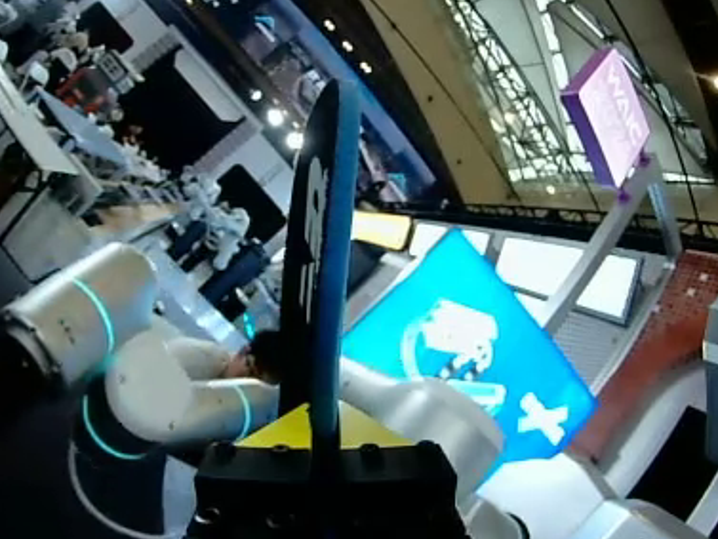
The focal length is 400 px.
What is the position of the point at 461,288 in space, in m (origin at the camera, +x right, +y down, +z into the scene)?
(0.368, 0.070, 1.412)

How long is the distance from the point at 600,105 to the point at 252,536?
2240 mm

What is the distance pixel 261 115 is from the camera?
20.093 ft

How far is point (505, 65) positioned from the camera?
16.699ft

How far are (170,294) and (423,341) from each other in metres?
1.354

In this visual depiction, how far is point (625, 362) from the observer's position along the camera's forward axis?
6.706ft

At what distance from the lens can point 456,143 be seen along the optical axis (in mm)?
6171

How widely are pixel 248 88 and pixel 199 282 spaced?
402.3cm

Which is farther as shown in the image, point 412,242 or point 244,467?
point 412,242

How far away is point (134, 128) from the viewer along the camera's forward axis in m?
5.259

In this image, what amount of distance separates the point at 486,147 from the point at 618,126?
4.437 m

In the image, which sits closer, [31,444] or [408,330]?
[31,444]

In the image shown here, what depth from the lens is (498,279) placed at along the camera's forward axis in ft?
4.655

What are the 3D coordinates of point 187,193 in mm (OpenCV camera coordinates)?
(-1495, -660, 3258)

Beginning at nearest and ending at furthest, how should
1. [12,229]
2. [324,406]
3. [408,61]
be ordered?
[324,406] < [12,229] < [408,61]

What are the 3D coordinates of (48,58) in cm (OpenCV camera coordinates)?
(-455.6, -309.7, 401.6)

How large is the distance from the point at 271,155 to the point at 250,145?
37.6 centimetres

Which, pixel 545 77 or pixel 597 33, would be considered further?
pixel 545 77

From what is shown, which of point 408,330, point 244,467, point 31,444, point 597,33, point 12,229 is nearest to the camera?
point 244,467

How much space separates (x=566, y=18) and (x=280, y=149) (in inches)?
188.87

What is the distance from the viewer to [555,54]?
456.4 cm

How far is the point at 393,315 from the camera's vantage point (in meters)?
1.401

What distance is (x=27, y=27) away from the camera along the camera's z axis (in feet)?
11.582
